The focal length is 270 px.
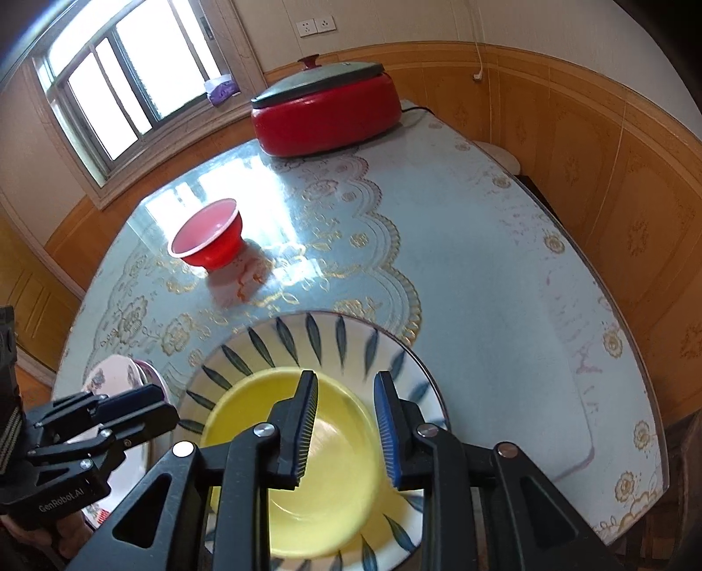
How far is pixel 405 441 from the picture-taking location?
0.245 feet

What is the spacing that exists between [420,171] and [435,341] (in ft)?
0.88

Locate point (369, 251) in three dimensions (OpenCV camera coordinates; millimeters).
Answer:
(24, -57, 278)

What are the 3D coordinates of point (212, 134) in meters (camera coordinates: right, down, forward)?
(-0.696, -0.889, 1.071)

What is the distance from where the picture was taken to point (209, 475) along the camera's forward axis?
0.06m

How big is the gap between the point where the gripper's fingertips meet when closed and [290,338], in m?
0.07

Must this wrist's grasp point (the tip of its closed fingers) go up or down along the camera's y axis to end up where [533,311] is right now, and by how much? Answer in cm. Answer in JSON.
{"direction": "up", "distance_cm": 3.2}

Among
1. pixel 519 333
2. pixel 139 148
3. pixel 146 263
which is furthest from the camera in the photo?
pixel 139 148

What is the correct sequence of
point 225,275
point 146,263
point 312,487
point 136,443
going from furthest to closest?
point 146,263 > point 225,275 > point 312,487 > point 136,443

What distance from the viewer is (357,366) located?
17.5 centimetres

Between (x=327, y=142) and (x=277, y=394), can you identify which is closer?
(x=277, y=394)

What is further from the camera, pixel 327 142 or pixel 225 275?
pixel 327 142

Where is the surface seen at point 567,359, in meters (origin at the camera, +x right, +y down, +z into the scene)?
(0.180, 0.043, 0.162)

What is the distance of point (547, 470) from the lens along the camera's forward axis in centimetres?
12.3

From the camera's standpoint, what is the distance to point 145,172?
111.2 centimetres

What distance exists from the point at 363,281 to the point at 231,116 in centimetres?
132.2

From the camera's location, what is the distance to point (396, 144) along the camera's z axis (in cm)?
41.8

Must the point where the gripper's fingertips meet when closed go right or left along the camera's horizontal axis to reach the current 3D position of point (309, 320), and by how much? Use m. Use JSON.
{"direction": "left", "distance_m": 0.026}

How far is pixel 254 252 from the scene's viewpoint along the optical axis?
0.33 metres

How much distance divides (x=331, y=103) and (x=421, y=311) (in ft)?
1.30

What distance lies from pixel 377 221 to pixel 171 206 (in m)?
0.57

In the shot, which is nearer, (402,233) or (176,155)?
(402,233)

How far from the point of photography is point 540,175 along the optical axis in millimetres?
918

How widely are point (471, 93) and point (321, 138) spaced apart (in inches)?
49.63

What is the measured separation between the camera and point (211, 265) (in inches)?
12.35

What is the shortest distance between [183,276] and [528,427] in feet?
1.46

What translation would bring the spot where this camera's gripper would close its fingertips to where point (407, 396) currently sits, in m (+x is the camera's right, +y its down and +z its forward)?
(0.034, 0.015, 0.017)
